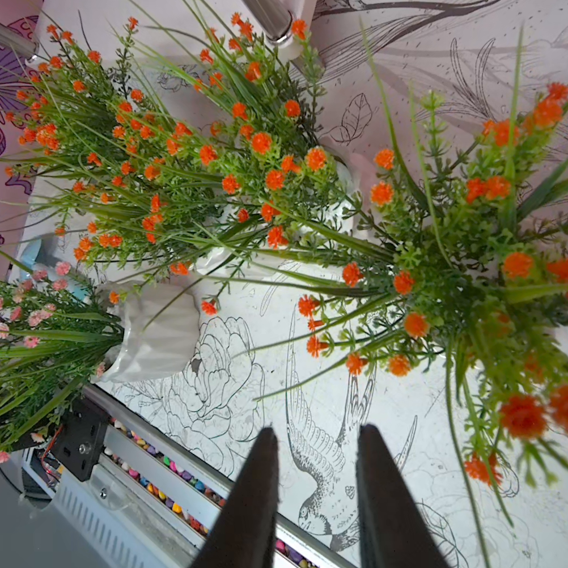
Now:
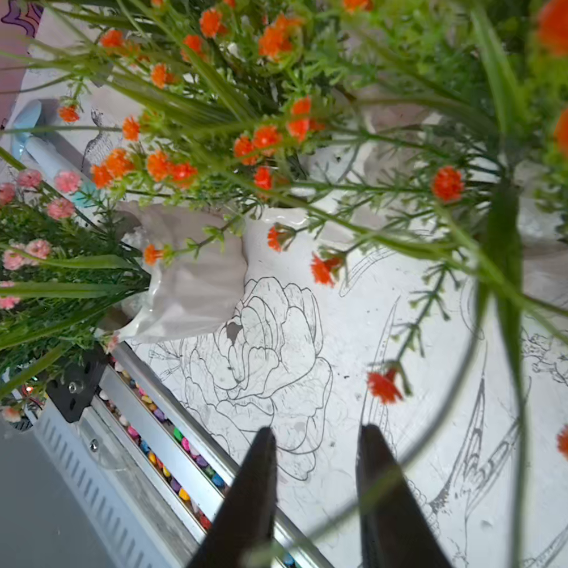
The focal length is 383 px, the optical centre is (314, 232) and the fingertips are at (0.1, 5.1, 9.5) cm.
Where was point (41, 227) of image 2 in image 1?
[49, 300]
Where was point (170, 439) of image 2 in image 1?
[162, 467]
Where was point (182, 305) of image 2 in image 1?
[150, 345]
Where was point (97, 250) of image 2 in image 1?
[85, 312]
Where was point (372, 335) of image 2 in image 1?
[283, 336]
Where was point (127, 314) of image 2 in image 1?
[111, 361]
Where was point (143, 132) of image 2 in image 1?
[99, 228]
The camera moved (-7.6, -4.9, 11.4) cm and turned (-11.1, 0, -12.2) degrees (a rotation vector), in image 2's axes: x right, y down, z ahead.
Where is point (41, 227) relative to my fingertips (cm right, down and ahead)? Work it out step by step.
Same point in image 1: (49, 300)
Lens distortion: small, but non-square pixels can throw off triangulation
Estimated depth ≈ 17.7 cm
Right of the camera = (x - centre x) · depth / focal length = (41 - 314) · 17.7 / 383 = -12.6 cm
Down from the camera = (y - centre y) · depth / focal length = (227 - 232) · 17.7 / 383 = -0.2 cm
From the fingertips = (right, down, depth) - fingertips = (-12.6, -0.2, 17.7) - (0.1, 5.1, 9.5) = (-12.7, -5.3, 8.2) cm
Between the fingers? no
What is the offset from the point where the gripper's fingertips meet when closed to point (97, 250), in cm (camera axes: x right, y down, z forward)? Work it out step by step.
Same point in image 1: (85, 312)
Lens distortion: small, but non-square pixels can throw off triangulation
Estimated depth ≈ 19.8 cm
Right of the camera = (x - centre x) · depth / focal length = (97 - 314) · 19.8 / 383 = -11.2 cm
Down from the camera = (y - centre y) · depth / focal length = (250 - 232) · 19.8 / 383 = 0.9 cm
From the fingertips = (right, down, depth) - fingertips = (-11.2, 0.9, 19.8) - (0.1, 5.1, 9.5) = (-11.3, -4.2, 10.3) cm
Between the fingers? no
